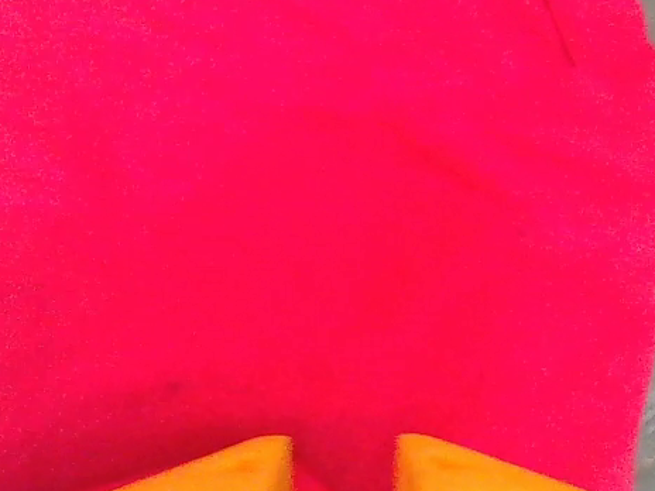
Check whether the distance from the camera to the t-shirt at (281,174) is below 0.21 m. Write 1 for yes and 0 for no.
1
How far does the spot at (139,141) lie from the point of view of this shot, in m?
0.145 m
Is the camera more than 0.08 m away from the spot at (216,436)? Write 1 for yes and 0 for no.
1
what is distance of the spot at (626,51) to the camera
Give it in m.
0.169 m
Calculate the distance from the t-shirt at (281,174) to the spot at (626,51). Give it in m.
0.115 m
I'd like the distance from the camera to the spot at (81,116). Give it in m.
0.143 m
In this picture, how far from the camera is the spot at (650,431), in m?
0.174 m
